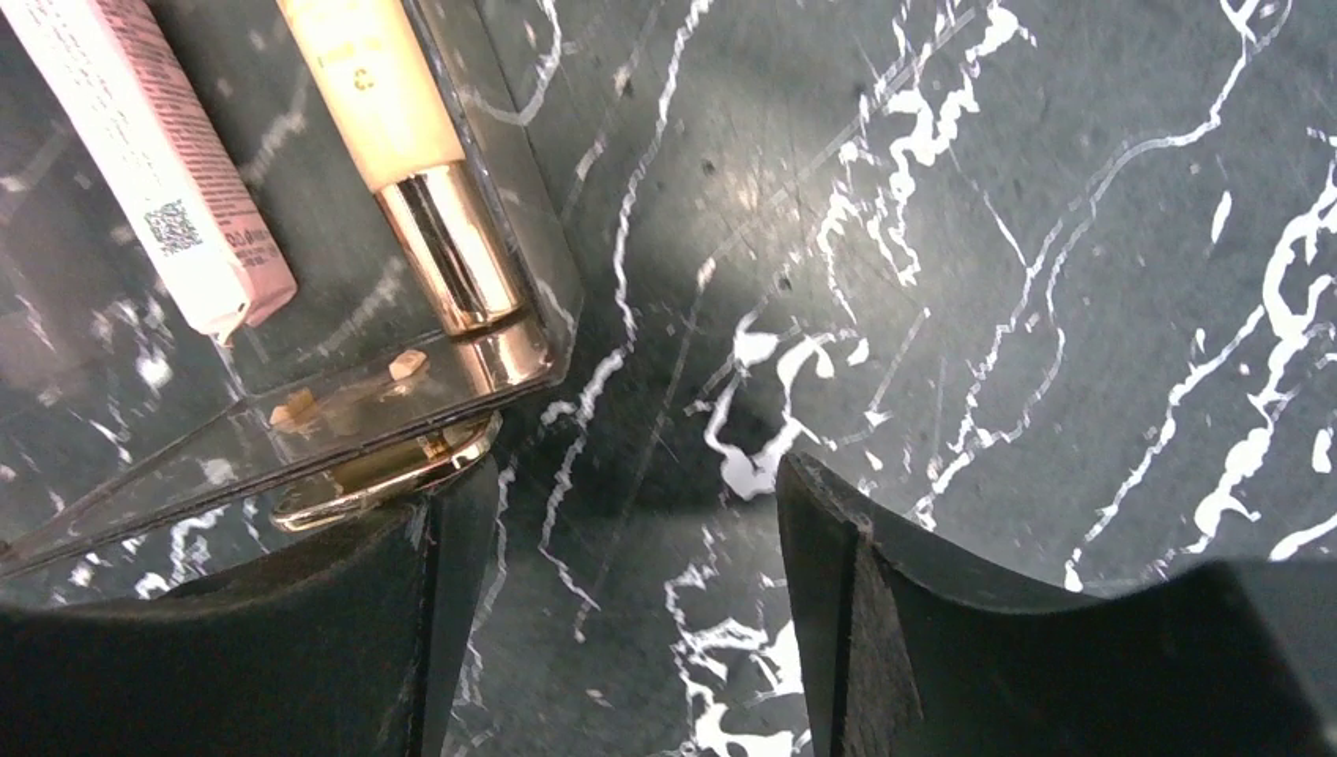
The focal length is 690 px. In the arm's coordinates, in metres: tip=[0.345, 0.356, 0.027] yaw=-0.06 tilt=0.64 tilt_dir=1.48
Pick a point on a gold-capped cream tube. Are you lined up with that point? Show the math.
Gold-capped cream tube: at (410, 158)
Where the gripper would land if lowered vertically: (634, 452)
Offset right in the picture ≈ -0.040 m
Offset up in the picture ≈ 0.064 m
Picture right, in the arm's axes = (cos(yaw), sin(yaw)) = (cos(-0.06), sin(-0.06)) = (0.998, -0.060)
Picture up, in the arm's axes = (-sin(yaw), cos(yaw)) = (0.060, 0.998)
Move = offset right × picture right + offset up × picture up = -0.040 × (0.998, -0.060) + 0.064 × (0.060, 0.998) = (-0.036, 0.066) m
Target = tip + move = (0.345, 0.356) + (-0.036, 0.066) = (0.309, 0.422) m
Distance to move = √((-0.036)² + 0.066²) = 0.075 m
Lined up (within 0.02 m)? 0.075 ≥ 0.02, so no
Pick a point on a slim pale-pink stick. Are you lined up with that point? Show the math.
Slim pale-pink stick: at (158, 158)
Where the gripper would land if lowered vertically: (634, 452)
Offset right in the picture ≈ -0.081 m
Offset up in the picture ≈ 0.063 m
Picture right, in the arm's axes = (cos(yaw), sin(yaw)) = (cos(-0.06), sin(-0.06)) = (0.998, -0.060)
Picture up, in the arm's axes = (-sin(yaw), cos(yaw)) = (0.060, 0.998)
Move = offset right × picture right + offset up × picture up = -0.081 × (0.998, -0.060) + 0.063 × (0.060, 0.998) = (-0.077, 0.068) m
Target = tip + move = (0.345, 0.356) + (-0.077, 0.068) = (0.268, 0.424) m
Distance to move = √((-0.077)² + 0.068²) = 0.103 m
Lined up (within 0.02 m)? 0.103 ≥ 0.02, so no
